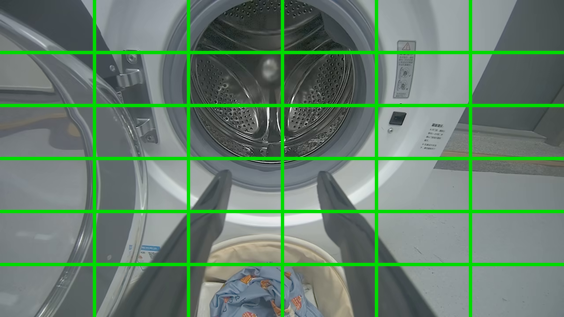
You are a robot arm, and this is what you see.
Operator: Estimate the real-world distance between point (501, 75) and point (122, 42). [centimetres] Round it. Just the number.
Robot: 188
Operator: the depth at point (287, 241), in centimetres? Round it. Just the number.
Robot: 46
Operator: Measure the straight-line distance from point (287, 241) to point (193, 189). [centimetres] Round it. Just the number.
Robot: 22
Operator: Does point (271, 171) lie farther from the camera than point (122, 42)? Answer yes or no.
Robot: Yes.
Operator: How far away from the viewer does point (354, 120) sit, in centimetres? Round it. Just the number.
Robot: 36
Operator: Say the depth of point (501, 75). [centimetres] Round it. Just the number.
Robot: 127
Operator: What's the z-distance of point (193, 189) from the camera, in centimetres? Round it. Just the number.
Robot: 41
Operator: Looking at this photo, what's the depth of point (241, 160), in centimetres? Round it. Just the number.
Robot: 43
